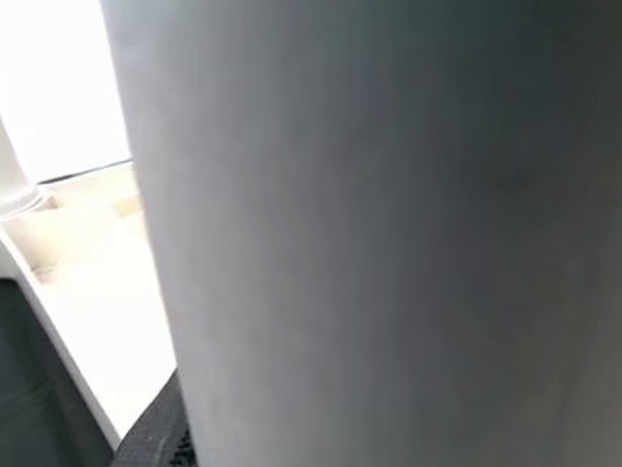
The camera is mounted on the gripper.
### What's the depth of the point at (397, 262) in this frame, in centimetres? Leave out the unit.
4.5

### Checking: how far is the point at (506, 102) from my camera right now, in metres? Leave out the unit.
0.039

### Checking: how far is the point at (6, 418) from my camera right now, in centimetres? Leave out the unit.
24.7

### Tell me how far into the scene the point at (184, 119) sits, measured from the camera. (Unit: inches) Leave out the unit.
1.8

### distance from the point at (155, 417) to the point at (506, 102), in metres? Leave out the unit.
0.054

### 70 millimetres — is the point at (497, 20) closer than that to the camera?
Yes

